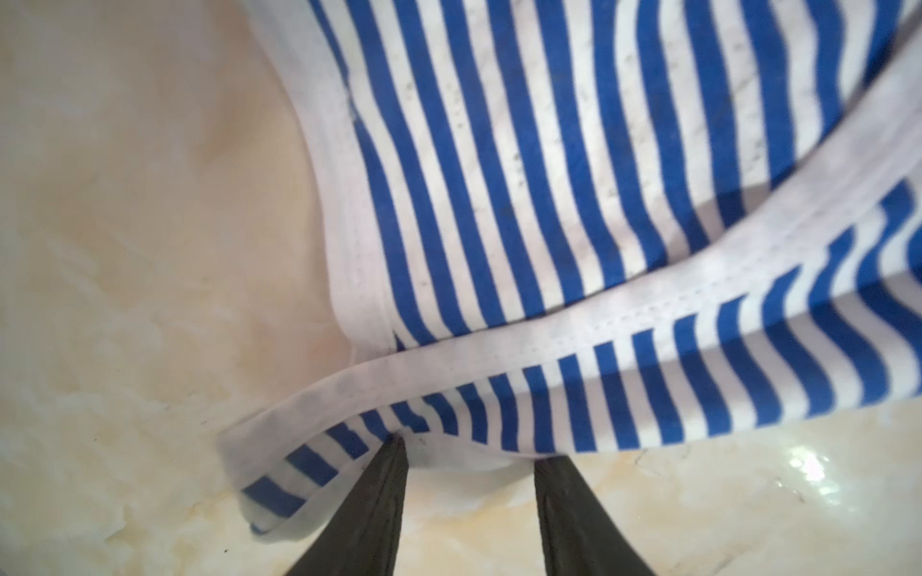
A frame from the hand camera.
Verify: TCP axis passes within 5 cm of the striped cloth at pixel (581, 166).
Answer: No.
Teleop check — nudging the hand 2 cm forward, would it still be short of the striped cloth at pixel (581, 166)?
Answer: No.
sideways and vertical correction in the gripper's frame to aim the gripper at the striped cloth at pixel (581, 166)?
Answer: 2.5 cm to the right / 7.7 cm up.
